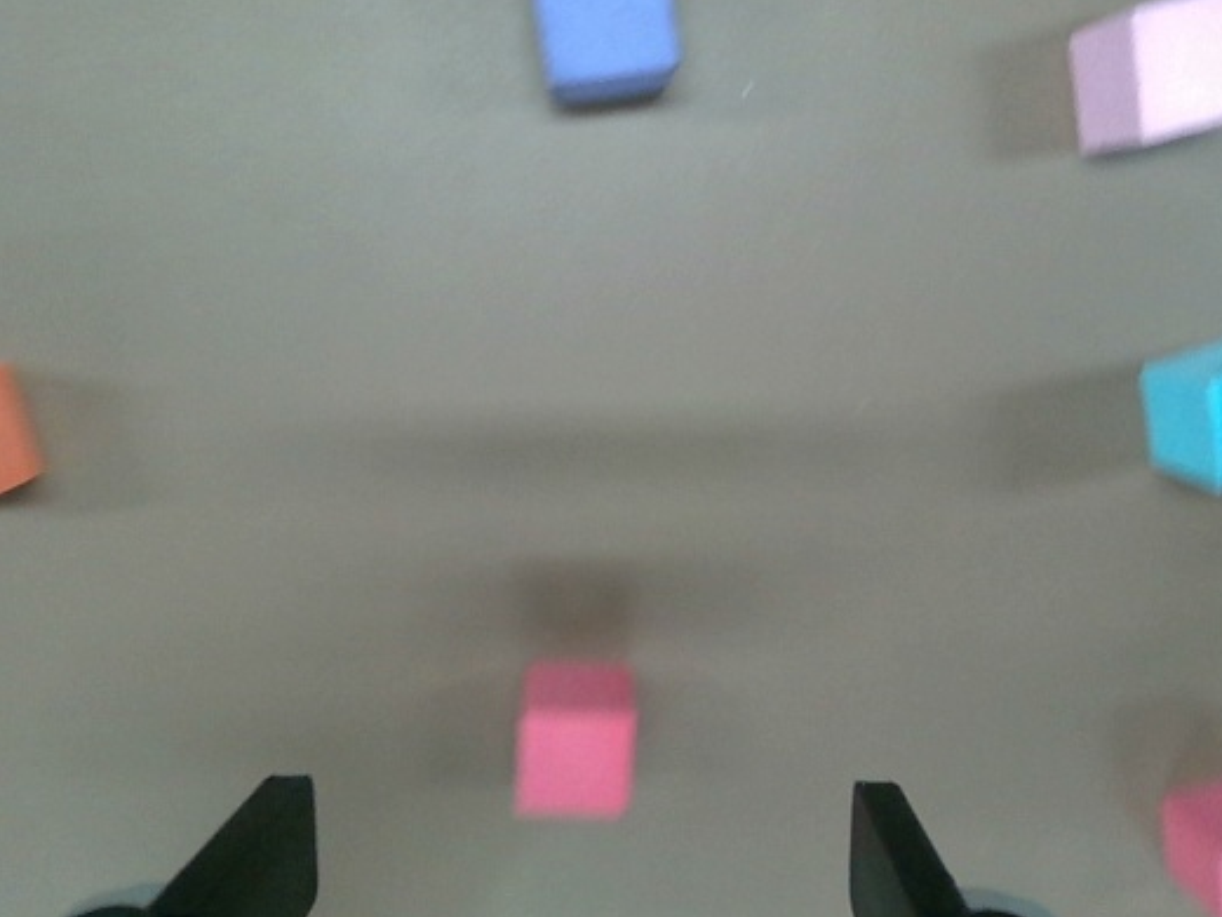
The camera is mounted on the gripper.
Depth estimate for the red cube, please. The camera is 48.2 cm from the red cube.
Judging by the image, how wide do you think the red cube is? About 6.3 cm, judging by the image.
